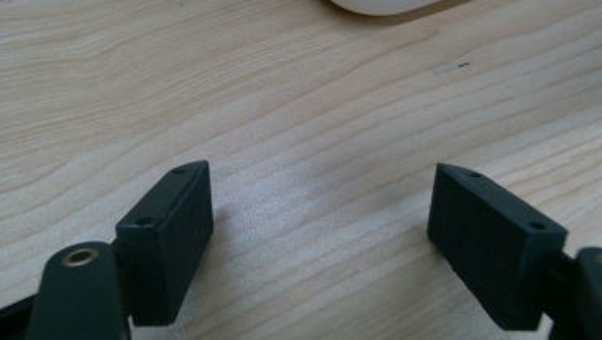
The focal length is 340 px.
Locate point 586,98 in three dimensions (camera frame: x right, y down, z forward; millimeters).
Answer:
(112, -28, 137)

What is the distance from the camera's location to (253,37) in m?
0.148

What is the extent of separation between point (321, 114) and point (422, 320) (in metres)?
0.075

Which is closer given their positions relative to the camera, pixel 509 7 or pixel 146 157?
pixel 146 157

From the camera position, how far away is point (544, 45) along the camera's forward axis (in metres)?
0.151

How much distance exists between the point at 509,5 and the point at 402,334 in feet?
0.517

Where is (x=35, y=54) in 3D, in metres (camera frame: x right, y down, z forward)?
(-0.112, -0.048, 0.138)

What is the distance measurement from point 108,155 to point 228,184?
0.044m

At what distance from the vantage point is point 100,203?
10.9 cm

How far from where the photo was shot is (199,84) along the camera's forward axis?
13.4cm

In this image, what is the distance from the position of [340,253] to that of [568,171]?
0.085 metres

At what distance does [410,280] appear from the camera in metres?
0.102

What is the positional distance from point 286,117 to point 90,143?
0.071 meters

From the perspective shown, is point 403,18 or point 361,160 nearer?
point 361,160

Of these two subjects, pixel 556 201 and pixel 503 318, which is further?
pixel 556 201

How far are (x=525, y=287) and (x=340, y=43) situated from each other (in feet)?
0.381

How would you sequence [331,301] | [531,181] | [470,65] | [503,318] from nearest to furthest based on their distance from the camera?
[503,318] → [331,301] → [531,181] → [470,65]

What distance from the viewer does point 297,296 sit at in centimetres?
9.8

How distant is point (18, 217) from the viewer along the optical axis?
10.5cm

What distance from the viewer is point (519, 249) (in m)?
0.062

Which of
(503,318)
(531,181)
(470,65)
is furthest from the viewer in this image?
(470,65)

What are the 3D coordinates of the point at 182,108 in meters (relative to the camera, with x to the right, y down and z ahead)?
(-0.045, -0.023, 0.128)

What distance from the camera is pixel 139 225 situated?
2.44 inches
